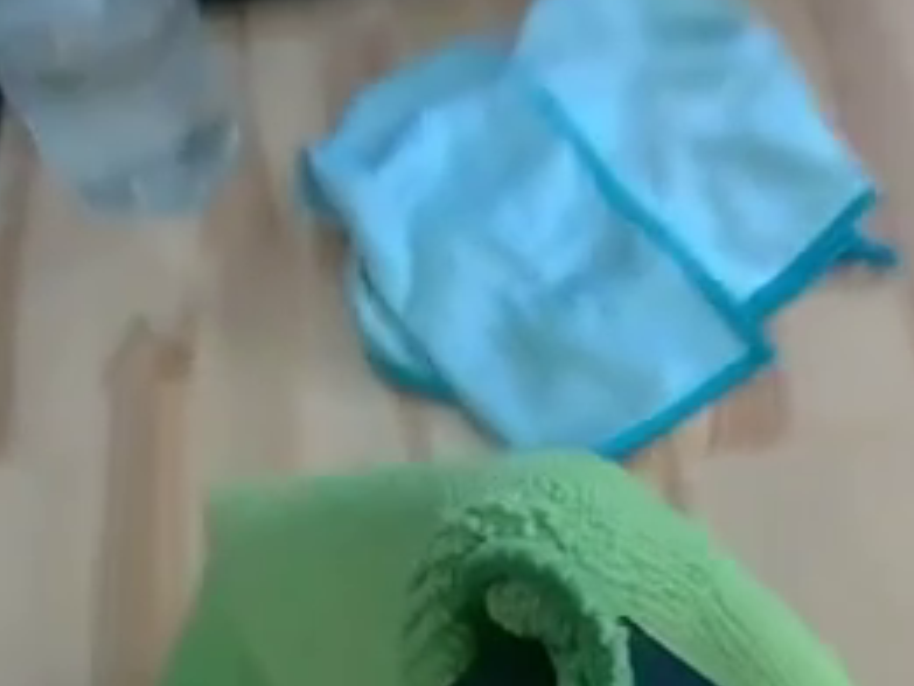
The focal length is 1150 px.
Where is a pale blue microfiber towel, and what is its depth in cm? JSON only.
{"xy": [597, 187], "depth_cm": 44.8}
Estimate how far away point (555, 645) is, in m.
0.096
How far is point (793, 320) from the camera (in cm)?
42.6
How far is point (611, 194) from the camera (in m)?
0.446
